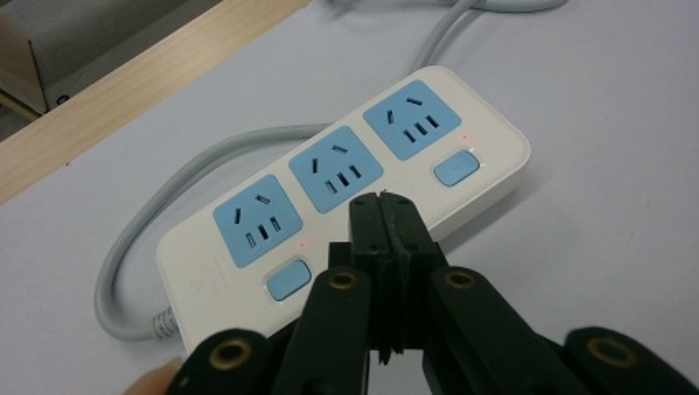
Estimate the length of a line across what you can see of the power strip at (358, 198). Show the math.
Actual size ~ 16.4 cm
Edge pixels: (175, 315), (496, 112)
Size in pixels = sqrt((496 - 175)**2 + (315 - 112)**2) = 380 px
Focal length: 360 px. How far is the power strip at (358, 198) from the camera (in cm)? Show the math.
Distance from the camera = focal length * actual size / size in pixels = 360 * 16.4 / 380 = 15.5 cm
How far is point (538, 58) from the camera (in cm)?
20.6
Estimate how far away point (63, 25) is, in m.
1.602
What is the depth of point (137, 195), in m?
0.221
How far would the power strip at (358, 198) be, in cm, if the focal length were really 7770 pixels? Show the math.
Distance from the camera = focal length * actual size / size in pixels = 7770 * 16.4 / 380 = 335.3 cm
